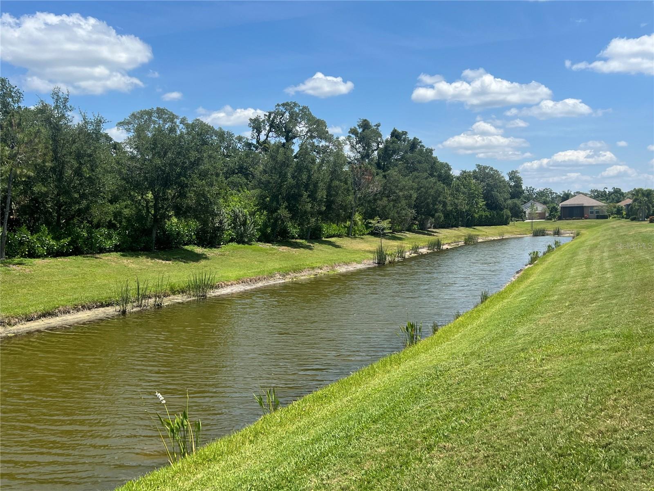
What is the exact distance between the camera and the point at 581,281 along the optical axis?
1733cm

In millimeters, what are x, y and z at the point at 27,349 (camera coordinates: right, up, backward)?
(-9060, -3131, -14625)

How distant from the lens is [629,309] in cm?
1043

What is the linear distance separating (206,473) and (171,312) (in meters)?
14.9

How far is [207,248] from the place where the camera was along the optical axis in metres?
36.9

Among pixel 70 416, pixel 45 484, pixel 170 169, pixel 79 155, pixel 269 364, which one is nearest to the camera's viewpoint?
pixel 45 484

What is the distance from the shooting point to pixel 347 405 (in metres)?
8.26

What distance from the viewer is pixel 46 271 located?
22969 mm

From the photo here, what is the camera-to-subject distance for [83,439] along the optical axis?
8.73m

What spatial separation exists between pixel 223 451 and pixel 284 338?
8.88 m

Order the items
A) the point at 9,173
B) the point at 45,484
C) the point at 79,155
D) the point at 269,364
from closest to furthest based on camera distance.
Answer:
1. the point at 45,484
2. the point at 269,364
3. the point at 9,173
4. the point at 79,155

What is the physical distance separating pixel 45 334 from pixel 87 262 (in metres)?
10.5

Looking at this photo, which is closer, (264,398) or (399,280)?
(264,398)

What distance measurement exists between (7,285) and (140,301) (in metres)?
5.31

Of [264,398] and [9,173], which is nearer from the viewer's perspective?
[264,398]

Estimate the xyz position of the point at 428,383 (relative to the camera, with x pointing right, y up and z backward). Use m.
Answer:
(1.73, -2.34, -8.21)

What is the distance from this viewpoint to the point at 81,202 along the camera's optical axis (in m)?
28.2

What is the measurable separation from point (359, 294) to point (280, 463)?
19.1 metres

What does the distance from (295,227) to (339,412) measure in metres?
40.7

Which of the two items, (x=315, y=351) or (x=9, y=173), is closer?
(x=315, y=351)

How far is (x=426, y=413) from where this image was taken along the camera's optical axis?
6820mm

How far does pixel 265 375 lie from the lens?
12227 millimetres

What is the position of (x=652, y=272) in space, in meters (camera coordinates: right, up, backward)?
(10.25, -0.84, -15.24)
